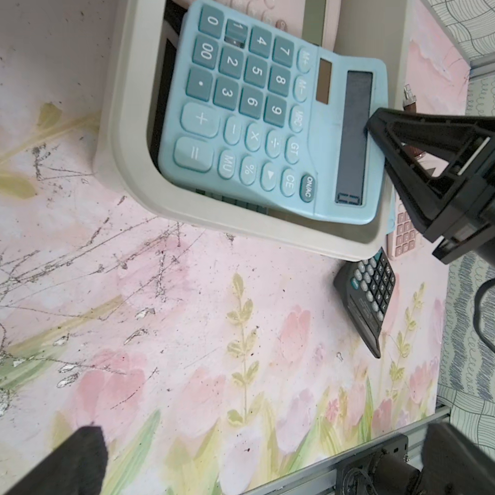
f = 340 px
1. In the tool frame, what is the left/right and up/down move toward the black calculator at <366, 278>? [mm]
145 millimetres right, then 159 millimetres down
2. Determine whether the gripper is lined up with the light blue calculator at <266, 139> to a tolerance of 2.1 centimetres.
no
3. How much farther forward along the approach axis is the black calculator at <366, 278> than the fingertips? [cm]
approx. 35.2 centimetres
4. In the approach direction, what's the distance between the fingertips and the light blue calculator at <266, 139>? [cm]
approx. 17.7 centimetres
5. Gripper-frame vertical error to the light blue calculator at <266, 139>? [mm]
48 millimetres up
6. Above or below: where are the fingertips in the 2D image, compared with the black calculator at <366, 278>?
below
